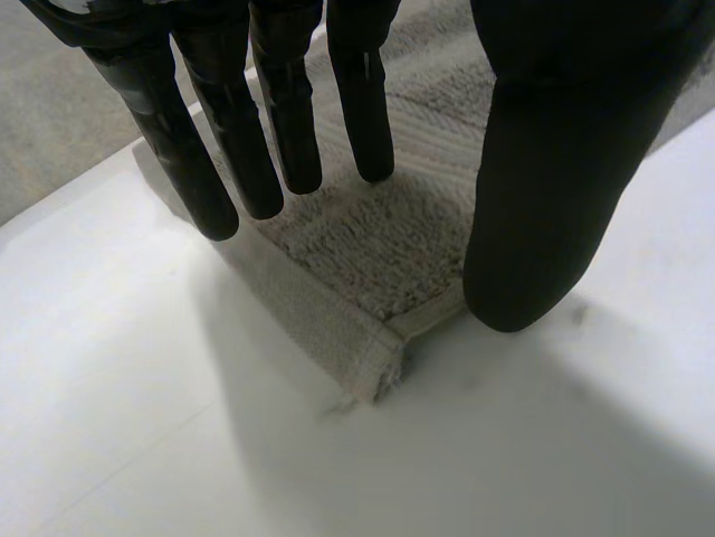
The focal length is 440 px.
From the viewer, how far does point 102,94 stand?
1.748ft

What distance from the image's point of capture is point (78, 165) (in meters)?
0.552

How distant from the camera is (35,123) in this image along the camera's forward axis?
1.695 feet

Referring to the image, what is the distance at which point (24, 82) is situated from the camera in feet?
1.630
